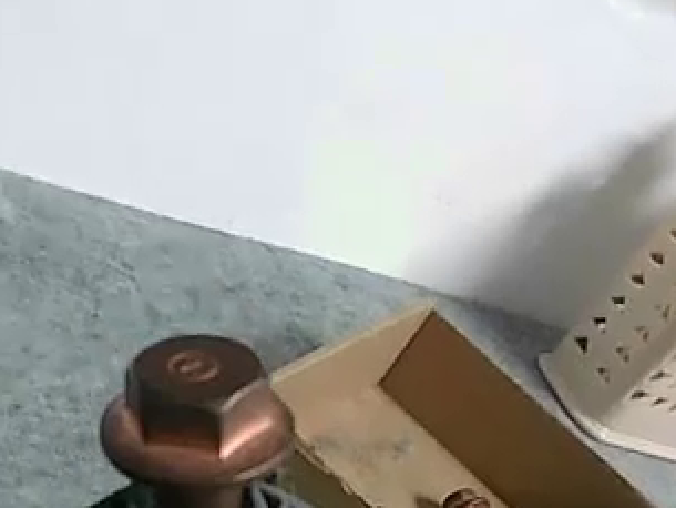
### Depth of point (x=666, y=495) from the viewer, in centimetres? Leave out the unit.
57.9

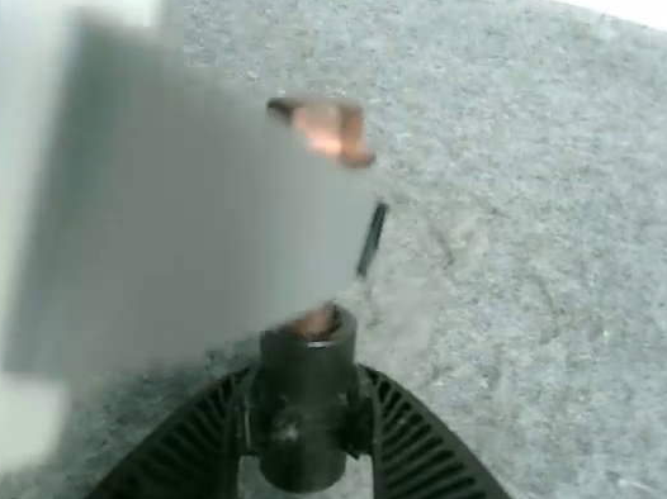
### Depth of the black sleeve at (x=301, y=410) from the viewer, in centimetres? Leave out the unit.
10.6

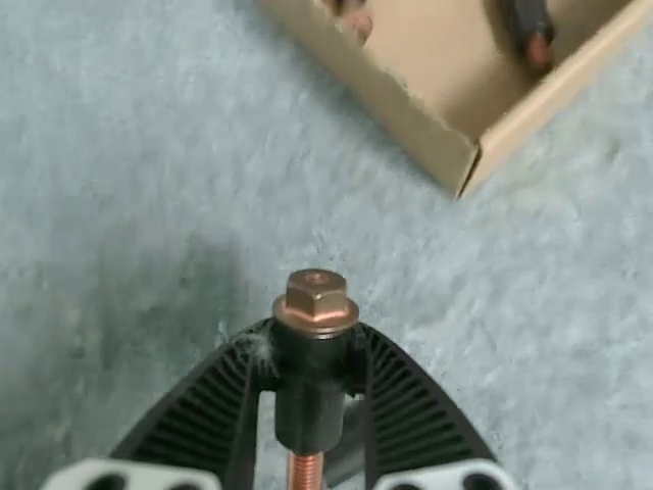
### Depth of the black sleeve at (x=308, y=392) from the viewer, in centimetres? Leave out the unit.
10.8

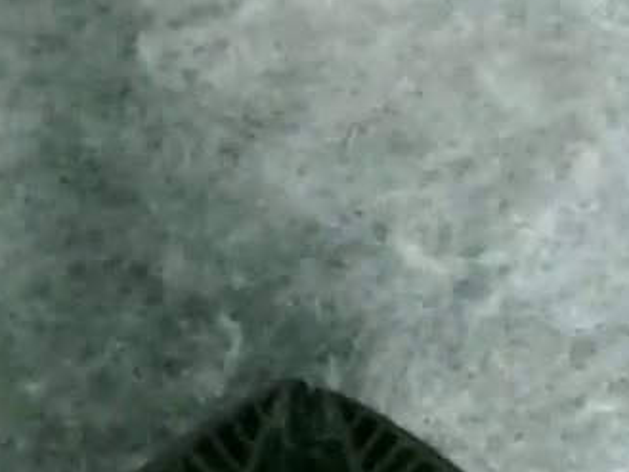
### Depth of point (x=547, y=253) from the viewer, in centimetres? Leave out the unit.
13.5

